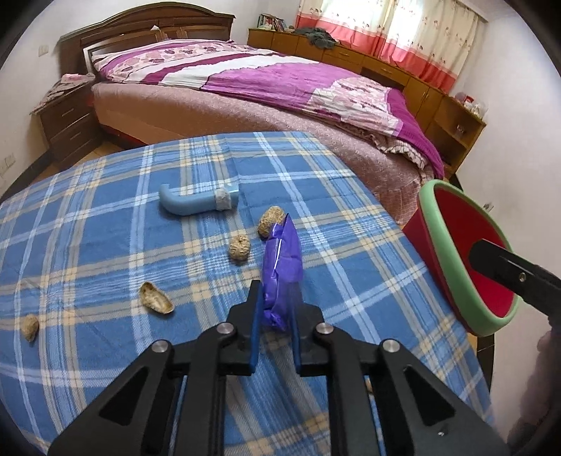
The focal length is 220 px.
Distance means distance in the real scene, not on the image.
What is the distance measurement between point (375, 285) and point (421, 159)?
532 millimetres

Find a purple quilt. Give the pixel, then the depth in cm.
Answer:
[280,84], 60.2 cm

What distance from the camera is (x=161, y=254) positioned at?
0.15 m

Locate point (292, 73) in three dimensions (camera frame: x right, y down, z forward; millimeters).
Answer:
(74, -851, 925)

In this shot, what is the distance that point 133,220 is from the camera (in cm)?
15.9

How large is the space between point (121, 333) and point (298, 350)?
11.9cm

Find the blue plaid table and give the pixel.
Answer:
[87,245]

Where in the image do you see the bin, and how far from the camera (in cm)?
[455, 224], 30.1 cm

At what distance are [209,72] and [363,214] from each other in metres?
0.90

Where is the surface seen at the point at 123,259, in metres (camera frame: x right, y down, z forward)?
(-0.121, 0.021, 0.136)

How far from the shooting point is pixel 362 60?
1900mm

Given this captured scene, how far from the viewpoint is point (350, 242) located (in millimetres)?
191

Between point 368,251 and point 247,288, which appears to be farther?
point 368,251

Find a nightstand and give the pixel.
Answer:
(66,119)

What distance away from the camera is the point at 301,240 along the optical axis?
182 mm

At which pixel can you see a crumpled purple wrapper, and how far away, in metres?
(281, 266), 0.129 metres

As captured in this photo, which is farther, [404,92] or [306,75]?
[404,92]

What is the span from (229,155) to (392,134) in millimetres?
511

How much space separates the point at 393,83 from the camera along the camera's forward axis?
1.93 meters

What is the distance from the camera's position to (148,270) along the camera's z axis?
137 millimetres

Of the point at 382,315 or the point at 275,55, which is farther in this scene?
the point at 275,55

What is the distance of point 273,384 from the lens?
108 mm
